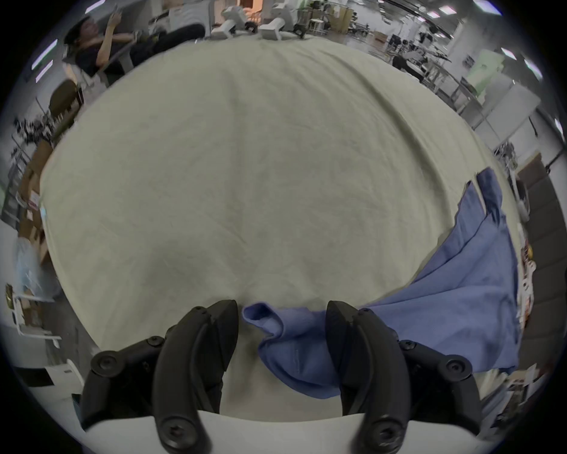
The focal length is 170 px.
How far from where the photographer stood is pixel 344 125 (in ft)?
0.56

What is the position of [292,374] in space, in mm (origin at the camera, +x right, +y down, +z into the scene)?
(6, 103, 90)

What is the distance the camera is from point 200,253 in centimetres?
11.1

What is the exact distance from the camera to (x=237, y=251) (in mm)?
114

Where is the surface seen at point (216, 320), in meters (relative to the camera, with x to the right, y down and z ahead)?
(-0.036, 0.050, 0.078)

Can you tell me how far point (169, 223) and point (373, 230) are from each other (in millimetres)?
163

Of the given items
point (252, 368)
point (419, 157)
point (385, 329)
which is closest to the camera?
point (385, 329)

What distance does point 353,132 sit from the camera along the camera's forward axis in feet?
0.55

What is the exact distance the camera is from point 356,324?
7.2 cm

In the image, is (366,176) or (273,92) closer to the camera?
(366,176)

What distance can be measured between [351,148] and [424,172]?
0.11 m

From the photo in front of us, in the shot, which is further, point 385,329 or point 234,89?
point 234,89

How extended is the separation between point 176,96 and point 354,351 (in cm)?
34.5

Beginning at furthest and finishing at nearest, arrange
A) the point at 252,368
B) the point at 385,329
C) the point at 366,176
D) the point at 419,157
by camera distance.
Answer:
1. the point at 419,157
2. the point at 366,176
3. the point at 252,368
4. the point at 385,329

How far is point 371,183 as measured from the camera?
0.14 meters

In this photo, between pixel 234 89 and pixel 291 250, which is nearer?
pixel 291 250

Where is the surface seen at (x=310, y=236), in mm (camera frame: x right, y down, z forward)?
(19, 7, 122)

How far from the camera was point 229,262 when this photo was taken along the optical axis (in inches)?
4.36

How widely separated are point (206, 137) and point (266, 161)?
7.1 cm

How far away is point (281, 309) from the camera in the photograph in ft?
0.34

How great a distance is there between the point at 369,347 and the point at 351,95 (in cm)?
30.7

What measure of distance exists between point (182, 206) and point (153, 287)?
0.07 m

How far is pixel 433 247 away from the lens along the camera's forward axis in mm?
129
